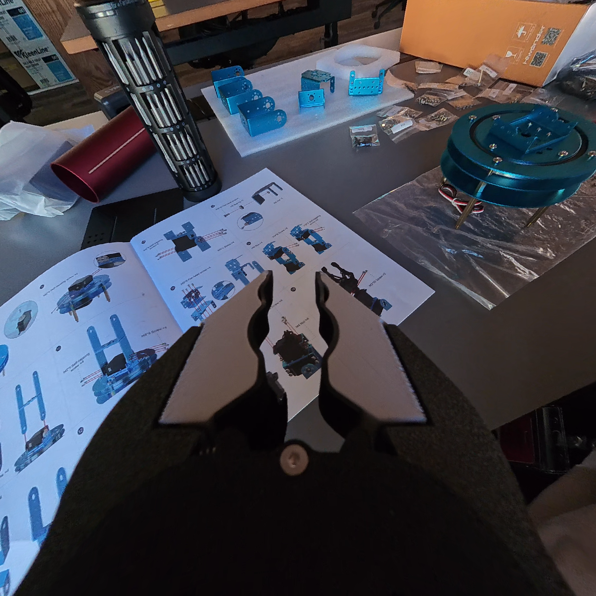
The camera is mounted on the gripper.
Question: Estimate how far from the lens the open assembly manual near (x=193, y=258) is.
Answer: 0.286 metres

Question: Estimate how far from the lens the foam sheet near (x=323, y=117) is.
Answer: 0.413 metres

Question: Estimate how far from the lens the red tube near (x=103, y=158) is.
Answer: 0.338 metres

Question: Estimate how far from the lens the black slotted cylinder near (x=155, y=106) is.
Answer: 0.249 metres

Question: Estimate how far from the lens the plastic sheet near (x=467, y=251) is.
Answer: 0.255 metres

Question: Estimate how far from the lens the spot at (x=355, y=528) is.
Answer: 0.043 metres

